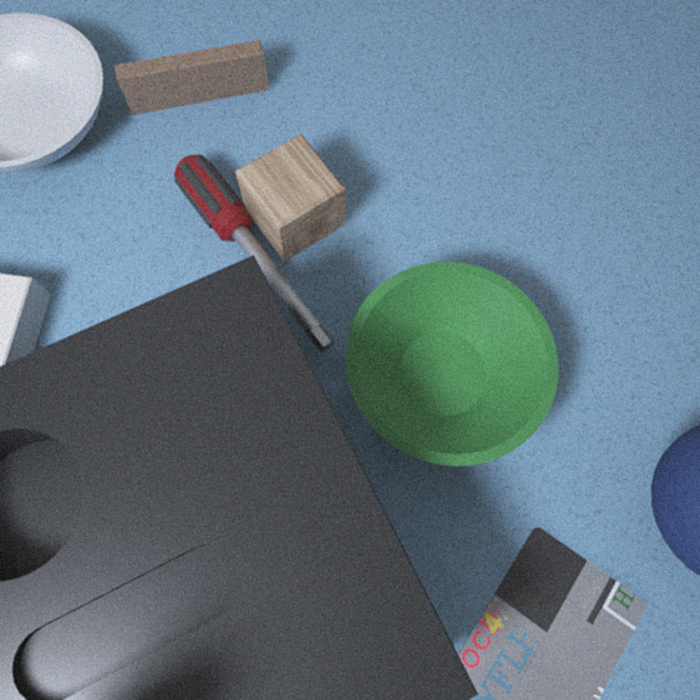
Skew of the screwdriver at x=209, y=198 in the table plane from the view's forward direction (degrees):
41 deg
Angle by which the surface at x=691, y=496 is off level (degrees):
63 deg
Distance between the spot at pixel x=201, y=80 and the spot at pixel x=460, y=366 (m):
0.194 meters
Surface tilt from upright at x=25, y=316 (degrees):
2 deg
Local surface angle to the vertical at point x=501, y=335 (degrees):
42 deg
